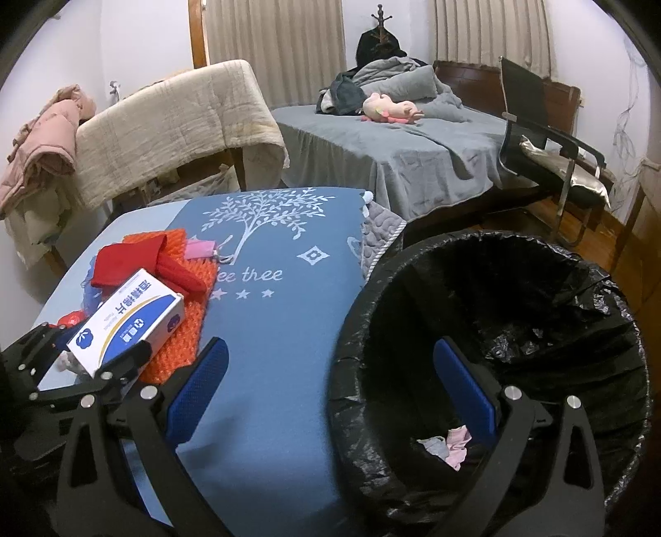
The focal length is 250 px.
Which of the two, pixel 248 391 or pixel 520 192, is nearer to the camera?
pixel 248 391

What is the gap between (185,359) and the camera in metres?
0.172

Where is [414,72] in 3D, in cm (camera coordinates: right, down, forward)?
(50.6, -121.2, 113.8)

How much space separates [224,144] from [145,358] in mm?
671

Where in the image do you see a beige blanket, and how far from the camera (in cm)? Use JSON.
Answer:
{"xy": [174, 124], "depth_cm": 51.2}

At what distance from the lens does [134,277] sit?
173 mm

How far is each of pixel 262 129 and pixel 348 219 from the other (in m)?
0.438

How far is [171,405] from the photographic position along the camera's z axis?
0.200 ft

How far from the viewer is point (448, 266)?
10.22 inches

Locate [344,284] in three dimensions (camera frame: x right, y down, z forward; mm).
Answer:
(13, 13, 249)

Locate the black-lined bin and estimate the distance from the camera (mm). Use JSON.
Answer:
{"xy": [355, 331], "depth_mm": 182}

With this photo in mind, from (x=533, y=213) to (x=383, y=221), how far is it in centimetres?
152.2

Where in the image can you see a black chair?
(550, 149)

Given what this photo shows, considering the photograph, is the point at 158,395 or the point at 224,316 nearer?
the point at 158,395

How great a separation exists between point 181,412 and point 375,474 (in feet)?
0.340

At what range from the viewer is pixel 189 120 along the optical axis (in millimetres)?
528

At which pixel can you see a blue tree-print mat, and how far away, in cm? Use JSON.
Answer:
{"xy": [281, 331], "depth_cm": 20.8}

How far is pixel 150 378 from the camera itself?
14.8 cm

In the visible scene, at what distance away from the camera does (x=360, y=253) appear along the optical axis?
0.307m

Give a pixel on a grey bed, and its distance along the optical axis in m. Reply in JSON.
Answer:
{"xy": [393, 149], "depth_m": 0.754}

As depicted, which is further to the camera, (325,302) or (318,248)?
(318,248)

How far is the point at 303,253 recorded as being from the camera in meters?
0.279
